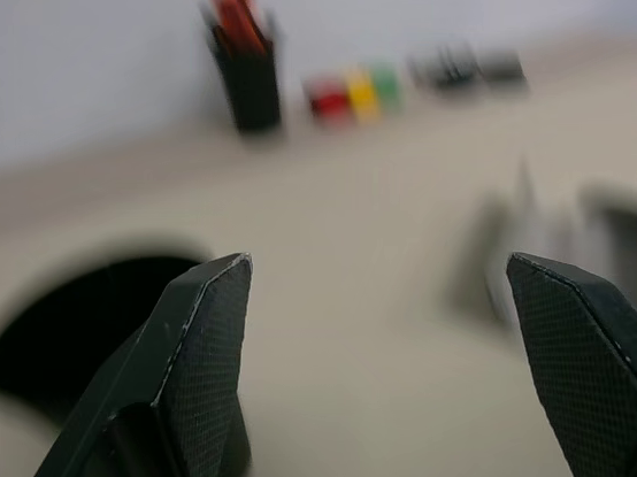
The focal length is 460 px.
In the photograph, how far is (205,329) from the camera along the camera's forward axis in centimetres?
7.3

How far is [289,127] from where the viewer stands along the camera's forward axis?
486 millimetres

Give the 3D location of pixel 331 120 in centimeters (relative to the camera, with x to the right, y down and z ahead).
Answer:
(1.4, -12.9, 49.1)

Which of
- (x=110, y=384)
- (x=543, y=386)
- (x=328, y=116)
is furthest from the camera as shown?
(x=328, y=116)

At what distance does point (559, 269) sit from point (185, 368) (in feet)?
0.223

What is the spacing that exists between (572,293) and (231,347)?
0.061m

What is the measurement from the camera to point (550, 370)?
0.082m

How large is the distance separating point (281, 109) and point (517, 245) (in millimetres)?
315

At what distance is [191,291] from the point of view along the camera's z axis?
75mm

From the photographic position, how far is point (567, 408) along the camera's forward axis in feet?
0.246

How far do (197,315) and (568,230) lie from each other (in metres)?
0.303

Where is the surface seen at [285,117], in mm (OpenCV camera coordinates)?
(-36, -133, 501)

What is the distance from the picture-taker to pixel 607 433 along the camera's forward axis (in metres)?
0.064

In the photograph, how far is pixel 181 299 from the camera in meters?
0.073

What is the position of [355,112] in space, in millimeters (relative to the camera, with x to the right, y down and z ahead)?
(41, -141, 502)

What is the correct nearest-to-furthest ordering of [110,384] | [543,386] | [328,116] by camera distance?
[110,384] < [543,386] < [328,116]

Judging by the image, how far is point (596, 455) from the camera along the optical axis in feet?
0.221

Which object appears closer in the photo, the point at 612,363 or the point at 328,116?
the point at 612,363

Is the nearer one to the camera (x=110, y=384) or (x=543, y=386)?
(x=110, y=384)

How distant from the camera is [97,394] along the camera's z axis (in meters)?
0.062

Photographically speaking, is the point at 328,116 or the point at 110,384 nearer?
the point at 110,384
